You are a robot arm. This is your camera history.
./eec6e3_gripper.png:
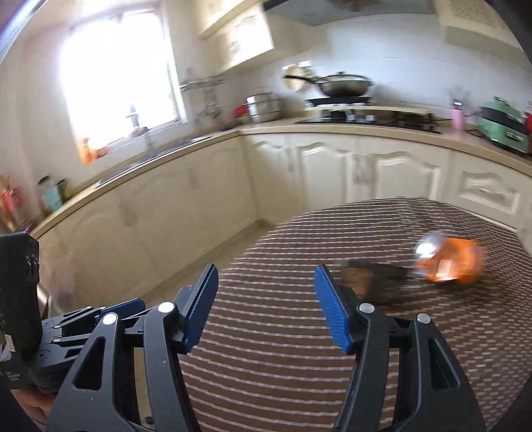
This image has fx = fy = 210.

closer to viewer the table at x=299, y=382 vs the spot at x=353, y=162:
the table at x=299, y=382
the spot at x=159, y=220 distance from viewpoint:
108.4 centimeters
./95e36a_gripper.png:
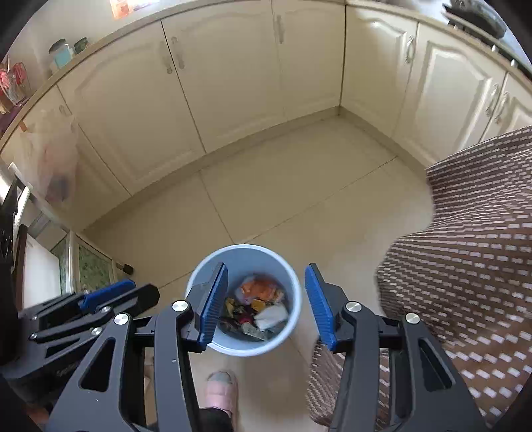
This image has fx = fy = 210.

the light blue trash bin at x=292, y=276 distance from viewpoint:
39.9 centimeters
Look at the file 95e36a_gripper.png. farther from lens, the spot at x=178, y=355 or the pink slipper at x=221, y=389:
the pink slipper at x=221, y=389
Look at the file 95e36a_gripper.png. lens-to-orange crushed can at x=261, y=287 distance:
53.6 centimeters
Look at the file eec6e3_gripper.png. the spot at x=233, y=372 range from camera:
15.5 centimeters
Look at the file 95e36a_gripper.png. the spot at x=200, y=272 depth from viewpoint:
43.9 centimeters
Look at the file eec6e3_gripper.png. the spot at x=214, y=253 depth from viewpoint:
141.8 centimeters
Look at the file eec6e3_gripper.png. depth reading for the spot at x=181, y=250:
123.3 centimeters
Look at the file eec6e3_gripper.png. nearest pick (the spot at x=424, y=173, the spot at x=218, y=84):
the spot at x=424, y=173
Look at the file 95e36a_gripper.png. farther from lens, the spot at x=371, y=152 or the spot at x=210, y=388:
the spot at x=371, y=152
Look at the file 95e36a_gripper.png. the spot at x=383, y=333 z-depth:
6.0 centimeters
